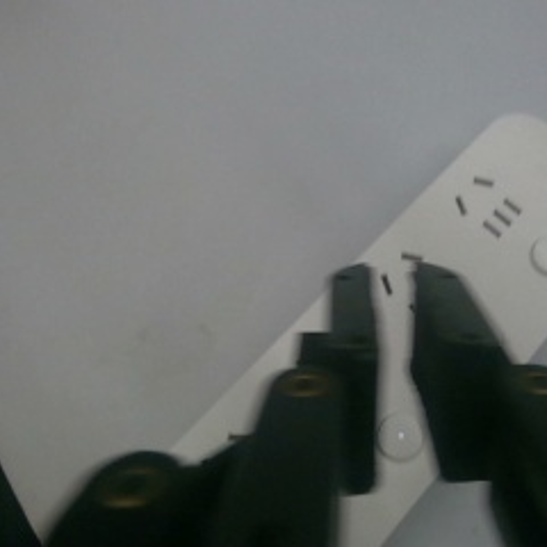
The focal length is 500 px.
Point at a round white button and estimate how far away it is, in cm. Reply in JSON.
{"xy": [399, 434], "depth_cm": 15.7}
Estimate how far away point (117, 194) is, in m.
0.21
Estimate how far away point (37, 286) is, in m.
0.20
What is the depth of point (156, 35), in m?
0.24
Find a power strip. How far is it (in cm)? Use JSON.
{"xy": [523, 217], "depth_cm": 18.3}
